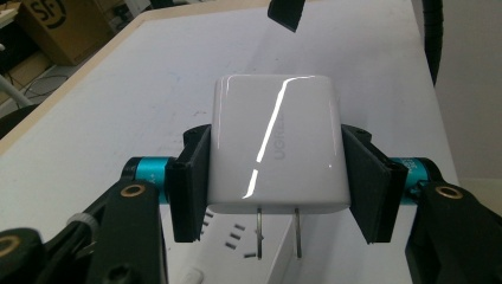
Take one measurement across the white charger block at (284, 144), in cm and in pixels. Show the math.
Actual span ≈ 4.7 cm
Edges: (211, 144), (342, 144)
Span in pixels = 342 - 211 = 131 px
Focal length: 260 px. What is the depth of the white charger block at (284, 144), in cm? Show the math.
Depth = focal length × actual span / span in pixels = 260 × 4.7 / 131 = 9.3 cm
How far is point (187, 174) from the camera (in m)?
0.07
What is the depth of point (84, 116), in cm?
35.7
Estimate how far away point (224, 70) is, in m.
0.35
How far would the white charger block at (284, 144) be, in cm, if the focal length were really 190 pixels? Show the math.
Depth = focal length × actual span / span in pixels = 190 × 4.7 / 131 = 6.8 cm
